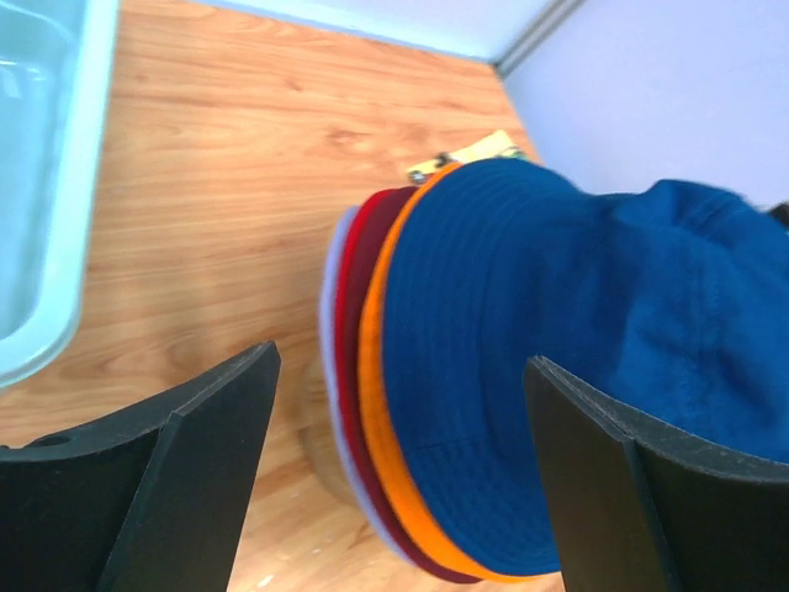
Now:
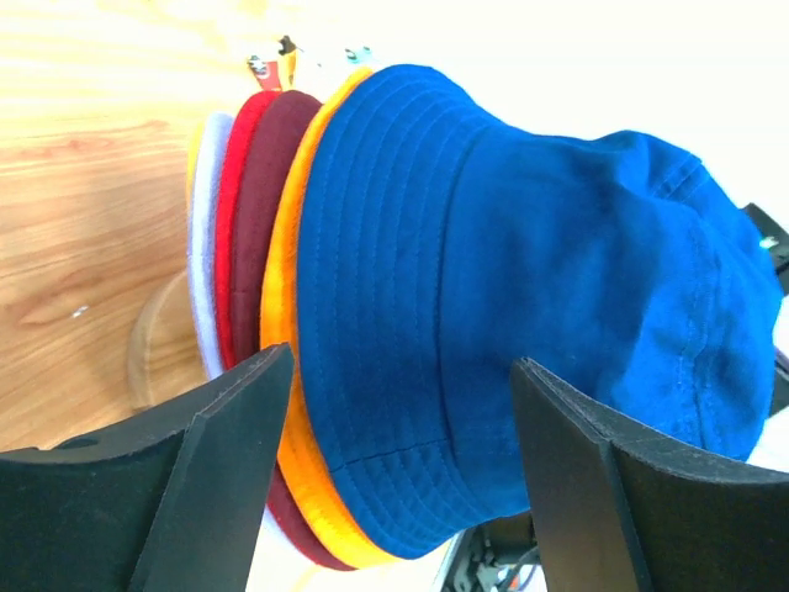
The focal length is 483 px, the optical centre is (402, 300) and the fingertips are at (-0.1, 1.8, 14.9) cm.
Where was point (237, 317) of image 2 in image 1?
[347, 336]
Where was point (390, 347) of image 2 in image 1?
[445, 355]
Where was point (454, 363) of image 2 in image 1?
[491, 365]
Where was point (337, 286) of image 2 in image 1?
[410, 311]
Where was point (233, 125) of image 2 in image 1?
[359, 210]
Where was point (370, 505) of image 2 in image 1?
[438, 493]
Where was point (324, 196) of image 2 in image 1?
[407, 250]
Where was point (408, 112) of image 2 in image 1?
[480, 189]
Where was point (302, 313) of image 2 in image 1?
[386, 332]
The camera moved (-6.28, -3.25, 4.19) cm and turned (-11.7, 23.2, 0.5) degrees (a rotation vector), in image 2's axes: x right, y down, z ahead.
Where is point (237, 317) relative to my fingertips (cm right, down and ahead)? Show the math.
Same point in image 1: (347, 336)
Lens distortion: small
With the camera's turn undone = (347, 336) rotated by (11.7, -23.2, -0.5) degrees = (125, 235)
Parallax in x = 125 − 237 = -112 px
Pixels from centre = 125 − 402 = -277 px
Depth = (focal length × move right − pixels from centre × move ahead) ÷ parallax = (483 × (-6.28) − (-277) × 4.19) ÷ (-112) = (-3033.24 − (-1160.63)) ÷ (-112) = -1872.61 ÷ (-112) = 16.7 cm
Right of the camera = (x − centre x) × depth ÷ focal length = (237 − 402) × 16.7 ÷ 483 = -5.7 cm
Down from the camera = (y − centre y) × depth ÷ focal length = (317 − 300) × 16.7 ÷ 483 = 0.6 cm
From the fingertips = (right, down, depth) − fingertips = (-5.7, 0.6, 16.7) − (-0.1, 1.8, 14.9) = (-5.6, -1.2, 1.8) cm
Between the fingers? no
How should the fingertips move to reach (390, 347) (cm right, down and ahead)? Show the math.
Same point in image 1: (445, 355)
Lens distortion: small
With the camera's turn undone = (445, 355) rotated by (11.7, -23.2, -0.5) degrees = (243, 255)
Parallax in x = 243 − 390 = -147 px
Pixels from centre = 243 − 402 = -159 px
Depth = (focal length × move right − pixels from centre × move ahead) ÷ parallax = (483 × (-6.28) − (-159) × 4.19) ÷ (-147) = (-3033.24 − (-666.21)) ÷ (-147) = -2367.03 ÷ (-147) = 16.1 cm
Right of the camera = (x − centre x) × depth ÷ focal length = (390 − 402) × 16.1 ÷ 483 = -0.4 cm
Down from the camera = (y − centre y) × depth ÷ focal length = (347 − 300) × 16.1 ÷ 483 = 1.6 cm
From the fingertips = (right, down, depth) − fingertips = (-0.4, 1.6, 16.1) − (-0.1, 1.8, 14.9) = (-0.3, -0.2, 1.2) cm
Between the fingers? maybe
